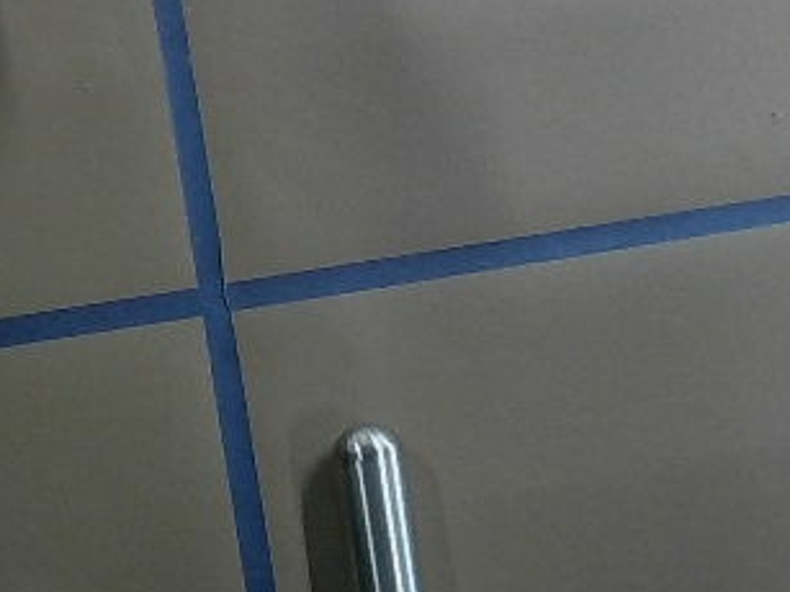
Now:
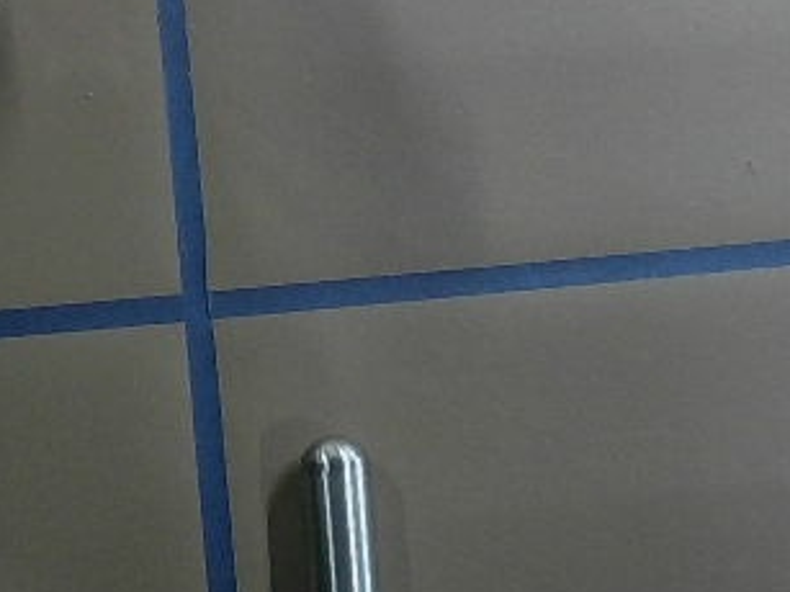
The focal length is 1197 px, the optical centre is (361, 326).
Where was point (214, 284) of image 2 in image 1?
[231, 275]
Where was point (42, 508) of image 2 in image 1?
[70, 517]
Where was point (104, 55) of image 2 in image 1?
[100, 46]
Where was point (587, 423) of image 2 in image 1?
[623, 393]
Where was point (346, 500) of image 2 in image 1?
[381, 488]
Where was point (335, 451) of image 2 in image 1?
[368, 439]
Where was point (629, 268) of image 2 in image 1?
[655, 231]
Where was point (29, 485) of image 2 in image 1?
[55, 494]
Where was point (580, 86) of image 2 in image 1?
[593, 45]
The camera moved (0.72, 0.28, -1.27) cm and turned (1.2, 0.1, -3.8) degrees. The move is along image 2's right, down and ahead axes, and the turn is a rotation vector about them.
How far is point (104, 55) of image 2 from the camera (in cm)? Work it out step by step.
Same point in image 1: (100, 46)
Lens distortion: small
Without the rotation = (100, 46) rotated by (-1.2, -0.1, 3.8) degrees = (117, 56)
Shift in x = 117 - 104 = 13 px
Pixels from centre = 117 - 361 = -244 px
Depth = (focal length * move right - pixels from centre * move ahead) / shift = (1197 * 0.72 - (-244) * (-1.27)) / 13 = (861.84 - 309.88) / 13 = 551.96 / 13 = 42.5 cm
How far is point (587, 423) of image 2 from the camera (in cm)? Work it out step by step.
Same point in image 1: (623, 393)
Lens distortion: small
Without the rotation = (623, 393) rotated by (-1.2, -0.1, 3.8) degrees = (615, 435)
Shift in x = 615 - 587 = 28 px
Pixels from centre = 615 - 361 = 254 px
Depth = (focal length * move right - pixels from centre * move ahead) / shift = (1197 * 0.72 - 254 * (-1.27)) / 28 = (861.84 - (-322.58)) / 28 = 1184.42 / 28 = 42.3 cm
